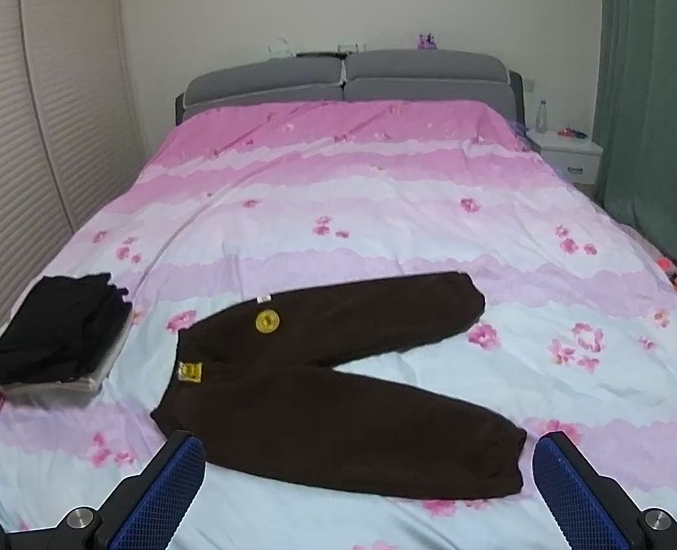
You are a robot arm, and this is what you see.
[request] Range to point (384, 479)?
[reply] 436 mm
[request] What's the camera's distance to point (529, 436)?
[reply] 481 mm
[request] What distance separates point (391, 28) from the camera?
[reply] 1991 mm
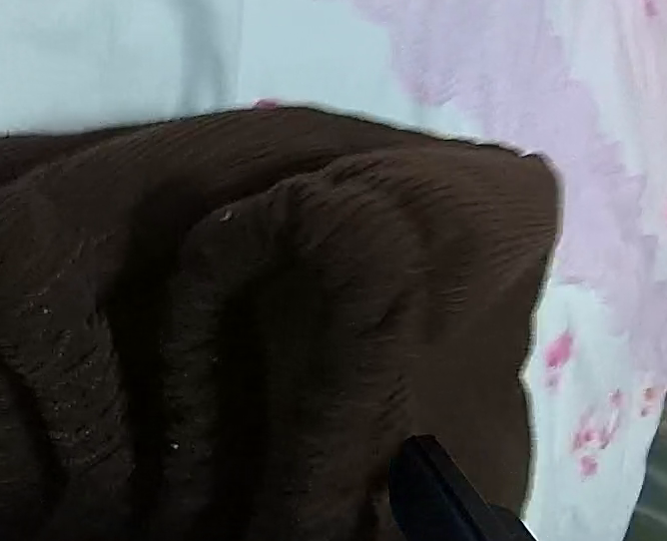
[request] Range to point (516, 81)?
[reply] 360 mm
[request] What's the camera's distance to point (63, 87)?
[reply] 163 mm
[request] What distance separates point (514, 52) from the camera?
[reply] 349 mm
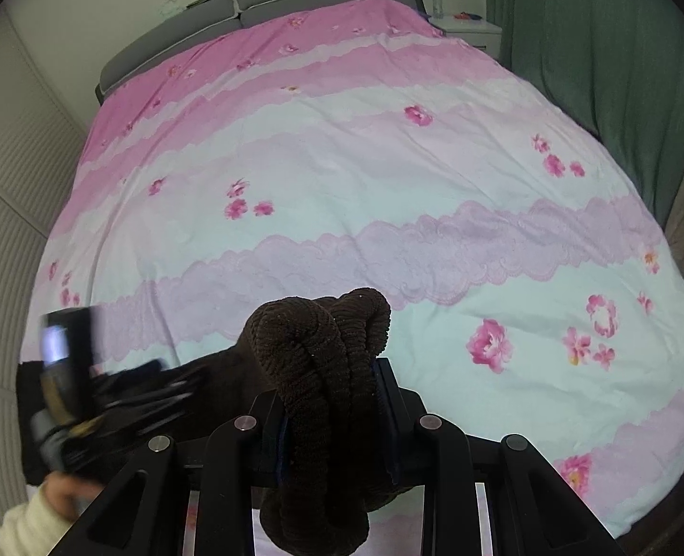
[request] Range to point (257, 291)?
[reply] 402 mm
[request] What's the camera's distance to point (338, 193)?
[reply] 451 mm
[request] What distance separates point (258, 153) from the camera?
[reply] 525 mm
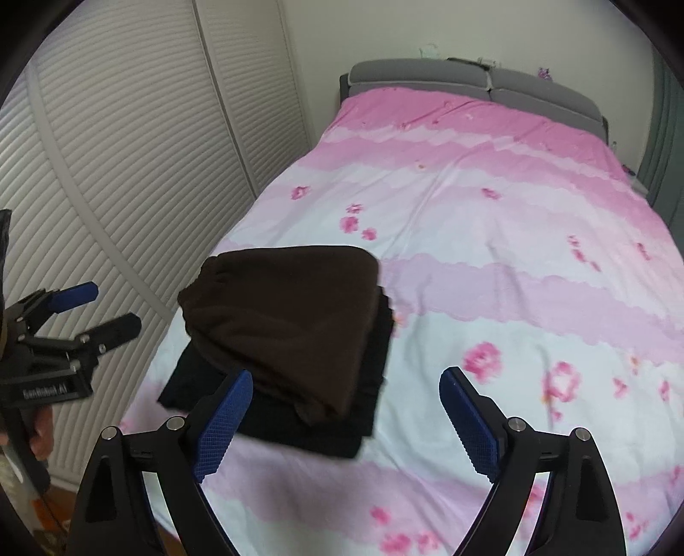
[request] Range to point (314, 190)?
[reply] 724 mm
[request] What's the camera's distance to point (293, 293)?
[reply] 295 mm
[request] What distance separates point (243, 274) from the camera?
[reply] 321 mm
